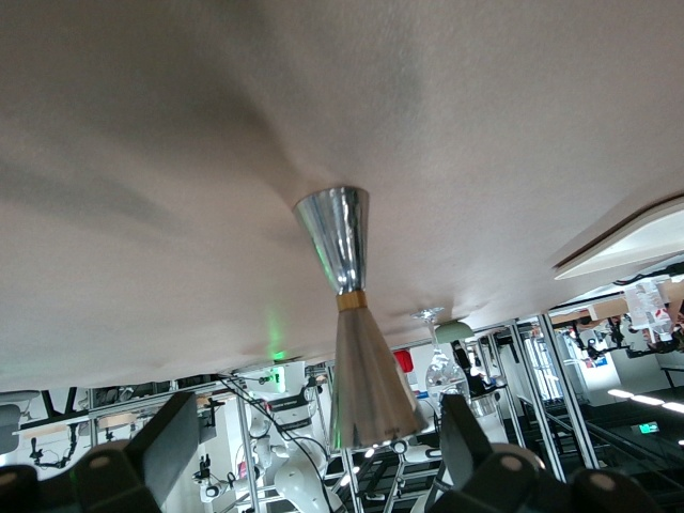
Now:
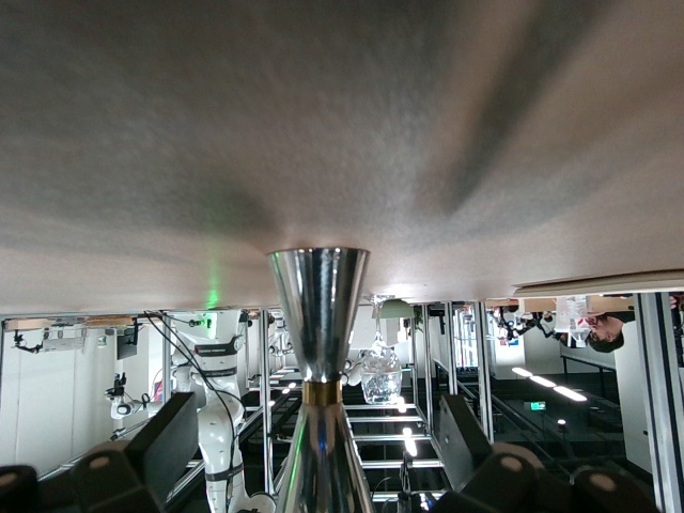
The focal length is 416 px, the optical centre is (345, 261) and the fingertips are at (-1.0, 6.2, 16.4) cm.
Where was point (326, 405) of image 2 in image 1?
[356, 311]
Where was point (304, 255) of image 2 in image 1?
[319, 199]
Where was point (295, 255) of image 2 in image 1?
[312, 200]
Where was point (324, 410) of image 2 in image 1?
[355, 315]
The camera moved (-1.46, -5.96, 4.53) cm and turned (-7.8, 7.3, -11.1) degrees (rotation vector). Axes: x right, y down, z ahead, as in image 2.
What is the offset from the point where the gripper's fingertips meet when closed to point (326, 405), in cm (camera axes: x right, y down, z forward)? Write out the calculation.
Same point in image 1: (356, 311)
Lens distortion: small
Without the rotation = (356, 311) rotated by (7.8, -7.3, 11.1) degrees = (299, 251)
Disparity in y = 251 - 405 = -154 px
Pixels from centre = 251 - 261 = -10 px
Depth = (focal length * move down - pixels from centre * move ahead) / disparity = (416 * (-5.96) - (-10) * 4.53) / (-154) = (-2479.36 - (-45.3)) / (-154) = -2434.06 / (-154) = 15.8 cm
Right of the camera = (x - centre x) * depth / focal length = (326 - 345) * 15.8 / 416 = -0.7 cm
Down from the camera = (y - centre y) * depth / focal length = (405 - 261) * 15.8 / 416 = 5.5 cm
Offset = (right, down, depth) - fingertips = (-0.7, 5.5, 15.8) - (-1.0, 6.2, 16.4) = (0.3, -0.7, -0.6) cm
Between the fingers? yes
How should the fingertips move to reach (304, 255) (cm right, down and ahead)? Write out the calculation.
Same point in image 1: (319, 199)
Lens distortion: small
Without the rotation = (319, 199) rotated by (7.8, -7.3, 11.1) degrees = (282, 129)
Disparity in y = 129 - 255 = -126 px
Pixels from centre = 129 - 261 = -132 px
Depth = (focal length * move down - pixels from centre * move ahead) / disparity = (416 * (-5.96) - (-132) * 4.53) / (-126) = (-2479.36 - (-597.96)) / (-126) = -1881.4 / (-126) = 14.9 cm
Right of the camera = (x - centre x) * depth / focal length = (304 - 345) * 14.9 / 416 = -1.5 cm
Down from the camera = (y - centre y) * depth / focal length = (255 - 261) * 14.9 / 416 = -0.2 cm
Offset = (right, down, depth) - fingertips = (-1.5, -0.2, 14.9) - (-1.0, 6.2, 16.4) = (-0.5, -6.4, -1.5) cm
Between the fingers? no
